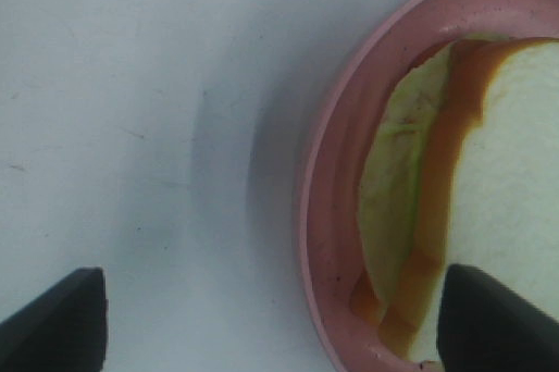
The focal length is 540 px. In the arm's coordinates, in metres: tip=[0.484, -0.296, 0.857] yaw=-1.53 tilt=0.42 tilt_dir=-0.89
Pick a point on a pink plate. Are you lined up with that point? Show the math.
Pink plate: pixel (333, 251)
Where the gripper would land: (179, 214)
Error right in the picture: about 0.063 m
Error up in the picture: about -0.018 m
Picture right, in the arm's axes = (cos(yaw), sin(yaw)) = (cos(-1.53), sin(-1.53)) = (0.041, -0.999)
Picture up, in the arm's axes = (-sin(yaw), cos(yaw)) = (0.999, 0.041)
Move = error right * picture right + error up * picture up = 0.063 * (0.041, -0.999) + (-0.018) * (0.999, 0.041) = (-0.015, -0.064) m
Target = tip + move = (0.484, -0.296) + (-0.015, -0.064) = (0.469, -0.360) m
Distance to move = sqrt((-0.015)^2 + (-0.064)^2) = 0.066 m
Lined up (within 0.02 m)? 0.066 >= 0.02, so no
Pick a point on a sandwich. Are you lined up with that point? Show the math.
Sandwich: pixel (504, 197)
Where the gripper would land: (179, 214)
Error right in the picture: about 0.114 m
Error up in the picture: about 0.010 m
Picture right, in the arm's axes = (cos(yaw), sin(yaw)) = (cos(-1.53), sin(-1.53)) = (0.041, -0.999)
Picture up, in the arm's axes = (-sin(yaw), cos(yaw)) = (0.999, 0.041)
Move = error right * picture right + error up * picture up = 0.114 * (0.041, -0.999) + 0.010 * (0.999, 0.041) = (0.015, -0.113) m
Target = tip + move = (0.484, -0.296) + (0.015, -0.113) = (0.499, -0.409) m
Distance to move = sqrt(0.015^2 + (-0.113)^2) = 0.114 m
Lined up (within 0.02 m)? 0.114 >= 0.02, so no
